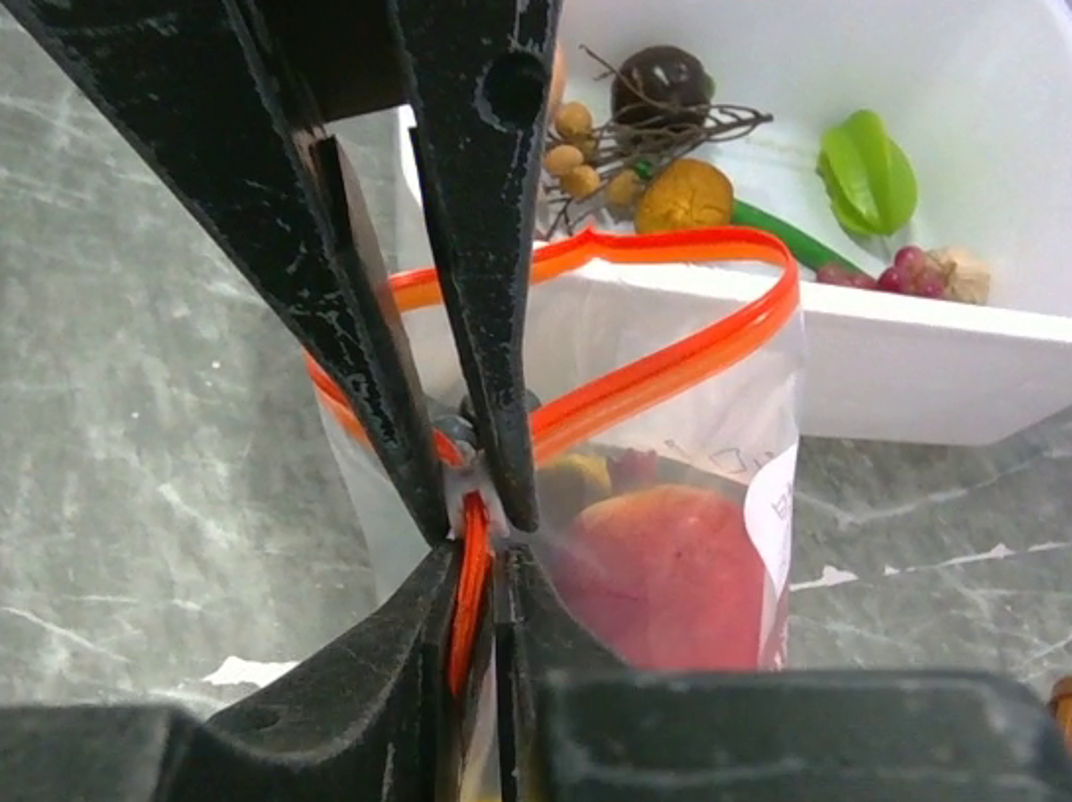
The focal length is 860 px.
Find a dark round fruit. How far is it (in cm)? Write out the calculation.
Position in the image: (661, 83)
Endpoints: (612, 87), (713, 87)
Size in pixels = 713 − 612 = 101 px
True size ≈ 6.2 cm
Depth = focal length × true size / size in pixels = 860 × 6.2 / 101 = 52.8 cm
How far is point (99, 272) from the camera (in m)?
0.415
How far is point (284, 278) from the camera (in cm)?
10.9
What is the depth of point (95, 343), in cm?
39.6
